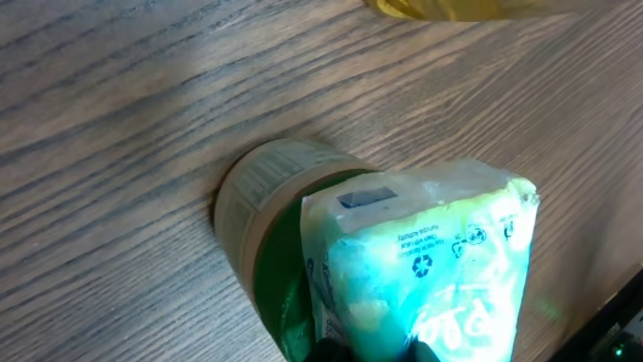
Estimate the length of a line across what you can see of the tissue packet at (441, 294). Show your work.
Actual size: about 5.2 cm
Endpoints: (314, 314), (524, 282)
Apparent size = sqrt((524 - 314)^2 + (314 - 282)^2) = 212 px
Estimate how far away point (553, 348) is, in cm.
37.8
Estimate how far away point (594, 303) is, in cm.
39.3
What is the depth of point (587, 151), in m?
0.294
